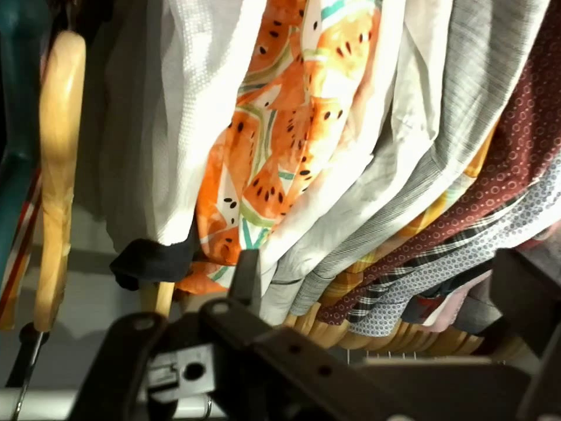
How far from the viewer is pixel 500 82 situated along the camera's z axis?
247mm

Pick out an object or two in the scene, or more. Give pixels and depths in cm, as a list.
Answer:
- orange watermelon-print garment [284, 135]: 29.4 cm

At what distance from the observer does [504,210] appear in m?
0.316

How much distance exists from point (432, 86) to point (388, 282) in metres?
0.174

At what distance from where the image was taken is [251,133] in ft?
1.028

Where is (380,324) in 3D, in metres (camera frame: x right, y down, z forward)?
(0.095, 0.108, 0.403)

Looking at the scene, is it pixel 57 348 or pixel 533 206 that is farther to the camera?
pixel 57 348

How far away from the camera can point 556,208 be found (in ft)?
0.990

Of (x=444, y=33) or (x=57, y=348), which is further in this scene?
(x=57, y=348)

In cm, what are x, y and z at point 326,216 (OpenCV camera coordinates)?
(3.4, 0.4, 31.5)

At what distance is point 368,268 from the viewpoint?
35.5 centimetres

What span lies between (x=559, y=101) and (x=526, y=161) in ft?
0.136

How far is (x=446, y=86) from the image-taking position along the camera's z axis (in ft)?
0.870

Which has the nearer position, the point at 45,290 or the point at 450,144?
the point at 450,144

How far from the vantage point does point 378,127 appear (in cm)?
27.6

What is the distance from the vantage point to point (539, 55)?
27.1 cm

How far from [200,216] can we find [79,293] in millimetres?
366

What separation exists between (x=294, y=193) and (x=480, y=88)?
0.437 ft
